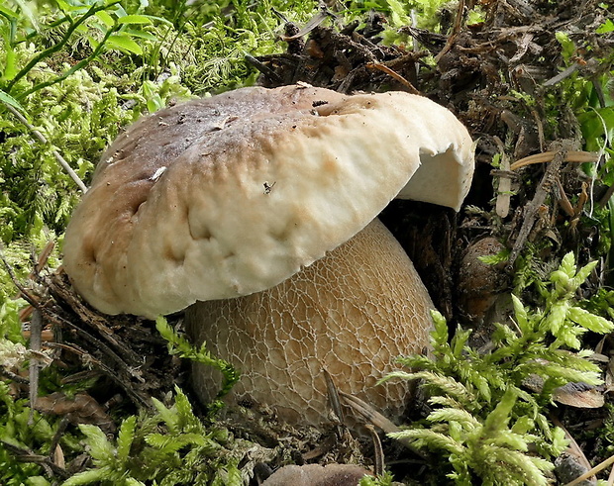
(1) Who's farther from the camera here, the green leafy plant at pixel [197, 356] or point [274, 199]?
[1] point [274, 199]
[2] the green leafy plant at pixel [197, 356]
Solution: 2
(2) Let me know the depth of the dry stick at pixel [537, 202].
[1] 43 centimetres
[2] 22 centimetres
Solution: 2
(3) Tell me how far into the scene point [247, 147] sits, measured from the camera.
[1] 8 centimetres
[2] 18 centimetres
Solution: 2
(4) Quick one: depth of point [276, 303]?
[1] 21 centimetres
[2] 50 centimetres
[3] 14 centimetres
[4] 32 centimetres
Solution: 1
(5) Looking at this photo, what's the depth of point [131, 301]?
[1] 19 centimetres
[2] 10 centimetres
Solution: 1
(6) How far does the dry stick at pixel [537, 202] sit from point [274, 199]?
[1] 9 centimetres
[2] 19 centimetres
Solution: 1
